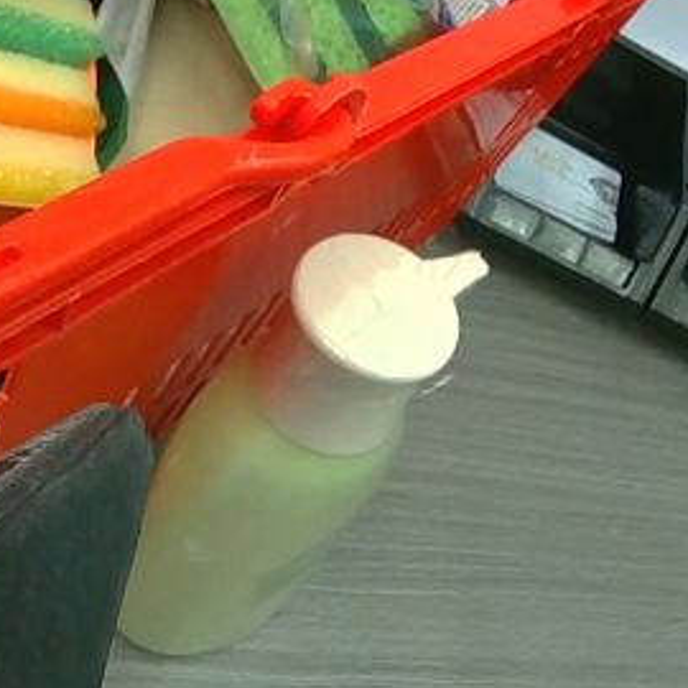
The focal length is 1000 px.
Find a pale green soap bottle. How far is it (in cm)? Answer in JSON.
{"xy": [281, 447], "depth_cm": 27.6}
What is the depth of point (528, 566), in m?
0.457
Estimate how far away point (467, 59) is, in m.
0.253
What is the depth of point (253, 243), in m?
0.270
